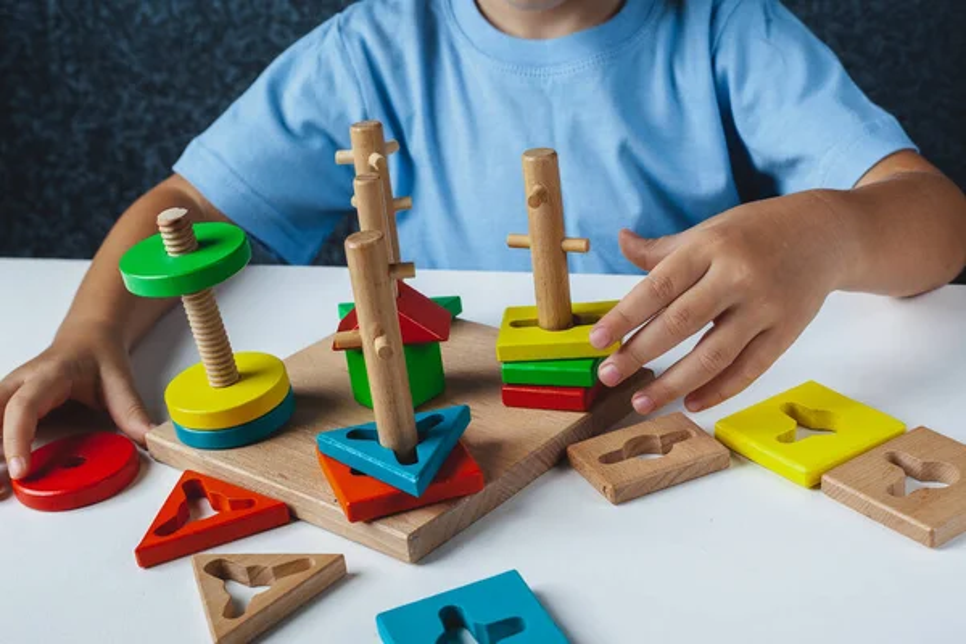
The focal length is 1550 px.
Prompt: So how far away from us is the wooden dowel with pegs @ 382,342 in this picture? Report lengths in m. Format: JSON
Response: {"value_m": 0.631}

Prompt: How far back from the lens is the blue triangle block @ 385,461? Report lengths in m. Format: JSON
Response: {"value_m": 0.648}

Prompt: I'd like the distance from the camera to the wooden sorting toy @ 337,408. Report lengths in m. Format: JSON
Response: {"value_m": 0.727}

